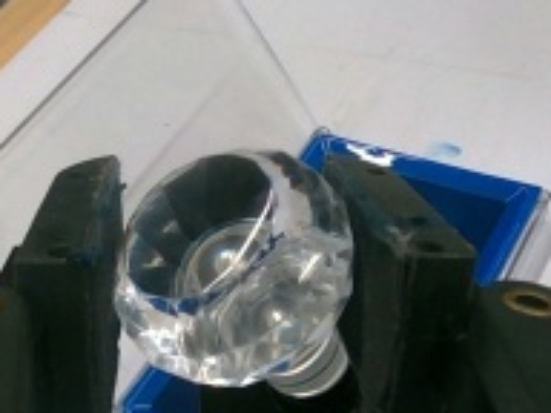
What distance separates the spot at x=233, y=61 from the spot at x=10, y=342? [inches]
about 7.1 in
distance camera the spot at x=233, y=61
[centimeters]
about 23.3 cm
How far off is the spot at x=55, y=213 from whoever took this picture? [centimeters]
about 8.9 cm
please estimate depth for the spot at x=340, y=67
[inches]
about 11.8 in
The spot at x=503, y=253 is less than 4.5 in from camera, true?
nope
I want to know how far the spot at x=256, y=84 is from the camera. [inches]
about 9.6 in
